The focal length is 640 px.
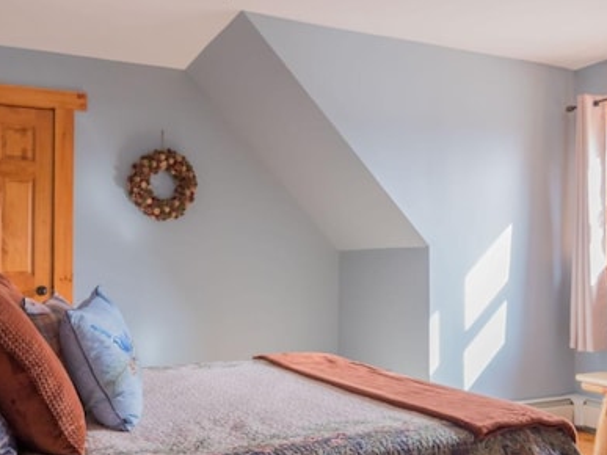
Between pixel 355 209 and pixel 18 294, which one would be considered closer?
pixel 18 294

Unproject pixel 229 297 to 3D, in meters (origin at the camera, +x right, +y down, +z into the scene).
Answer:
(-0.51, 0.48, 4.42)

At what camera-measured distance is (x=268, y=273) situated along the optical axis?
15.0 ft

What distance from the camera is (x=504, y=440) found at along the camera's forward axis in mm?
1790

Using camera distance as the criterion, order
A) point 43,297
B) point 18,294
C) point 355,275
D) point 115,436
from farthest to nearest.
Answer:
point 355,275 > point 43,297 > point 18,294 > point 115,436

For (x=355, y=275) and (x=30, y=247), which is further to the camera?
(x=355, y=275)

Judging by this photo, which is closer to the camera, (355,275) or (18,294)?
(18,294)

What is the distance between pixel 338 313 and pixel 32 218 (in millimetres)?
2220

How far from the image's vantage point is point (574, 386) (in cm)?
436

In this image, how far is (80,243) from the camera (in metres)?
3.98

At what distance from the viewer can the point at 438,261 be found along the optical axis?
3.91 meters

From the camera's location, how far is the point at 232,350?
173 inches

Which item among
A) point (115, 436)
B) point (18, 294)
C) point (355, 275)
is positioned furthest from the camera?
point (355, 275)

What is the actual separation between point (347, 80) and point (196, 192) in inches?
51.8

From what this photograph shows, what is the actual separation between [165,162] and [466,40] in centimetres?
199

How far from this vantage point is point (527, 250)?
4237 millimetres

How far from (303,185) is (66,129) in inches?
61.3

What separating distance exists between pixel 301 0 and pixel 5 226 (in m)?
2.17

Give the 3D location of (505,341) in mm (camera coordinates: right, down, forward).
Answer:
(1307, 737, 4135)

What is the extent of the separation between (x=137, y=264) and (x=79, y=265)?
36 centimetres

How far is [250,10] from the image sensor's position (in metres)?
3.36

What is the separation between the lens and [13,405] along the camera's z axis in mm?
1464

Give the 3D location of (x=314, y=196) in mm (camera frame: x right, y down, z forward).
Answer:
(75, -207, 4447)
